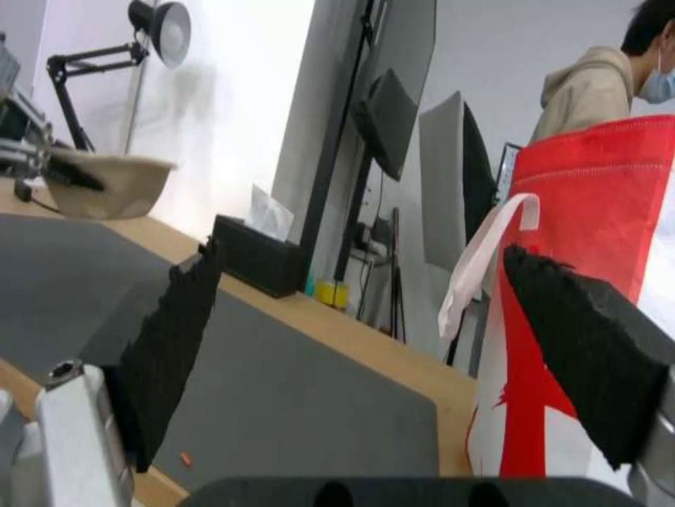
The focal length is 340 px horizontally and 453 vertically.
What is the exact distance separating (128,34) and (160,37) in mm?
344

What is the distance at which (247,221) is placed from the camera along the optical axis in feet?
2.846

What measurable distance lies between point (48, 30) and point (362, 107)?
111.9 centimetres

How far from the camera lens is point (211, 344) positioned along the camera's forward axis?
0.481 meters

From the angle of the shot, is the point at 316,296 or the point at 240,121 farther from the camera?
the point at 316,296

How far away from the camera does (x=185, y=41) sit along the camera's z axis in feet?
3.080

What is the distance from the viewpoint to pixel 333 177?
1248 millimetres

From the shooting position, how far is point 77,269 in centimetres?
53.6

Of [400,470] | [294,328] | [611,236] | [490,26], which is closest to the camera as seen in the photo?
[611,236]

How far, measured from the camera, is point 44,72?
45.21 inches

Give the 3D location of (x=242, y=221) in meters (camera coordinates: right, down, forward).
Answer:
(-0.245, -0.068, 0.879)

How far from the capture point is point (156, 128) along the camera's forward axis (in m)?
1.102

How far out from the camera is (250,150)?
1007 mm

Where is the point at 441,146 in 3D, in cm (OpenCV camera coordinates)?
(56.6, -45.2, 185.8)

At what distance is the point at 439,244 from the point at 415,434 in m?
1.657

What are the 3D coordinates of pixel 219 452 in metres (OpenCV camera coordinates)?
(-0.109, 0.135, 0.314)

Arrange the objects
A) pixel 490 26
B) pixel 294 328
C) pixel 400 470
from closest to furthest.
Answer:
1. pixel 400 470
2. pixel 294 328
3. pixel 490 26

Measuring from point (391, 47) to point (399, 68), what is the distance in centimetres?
17.0

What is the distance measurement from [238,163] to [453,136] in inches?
46.23

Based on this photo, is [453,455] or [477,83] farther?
[477,83]

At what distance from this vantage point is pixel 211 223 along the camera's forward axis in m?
1.045

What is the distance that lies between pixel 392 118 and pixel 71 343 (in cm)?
103.9
